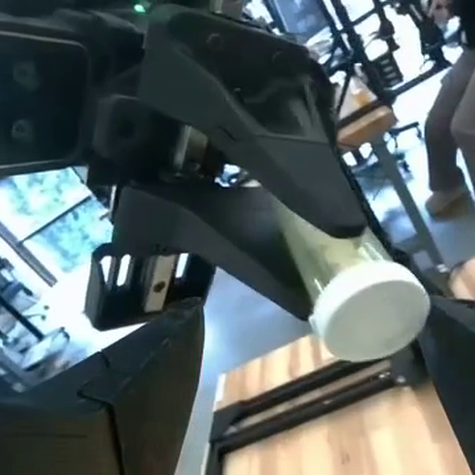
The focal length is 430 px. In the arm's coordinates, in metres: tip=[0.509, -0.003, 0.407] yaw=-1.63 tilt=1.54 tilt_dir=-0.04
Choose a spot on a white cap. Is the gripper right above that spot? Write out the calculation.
White cap: pixel (374, 314)
Spot straight below the gripper: (309, 316)
Gap right in the image ≈ 0.015 m
Gap up in the image ≈ -0.010 m
Image right, in the arm's axes = (cos(yaw), sin(yaw)) = (cos(-1.63), sin(-1.63)) = (-0.059, -0.998)
Image up, in the arm's axes = (-sin(yaw), cos(yaw)) = (0.998, -0.059)
Move = gap right · image right + gap up · image up = 0.015 · (-0.059, -0.998) + (-0.010) · (0.998, -0.059) = (-0.011, -0.014) m
New position = tip + move = (0.509, -0.003) + (-0.011, -0.014) = (0.498, -0.017) m
Length of the move = √((-0.011)² + (-0.014)²) = 0.018 m
Lined up (within 0.02 m)? 0.018 < 0.02, so yes
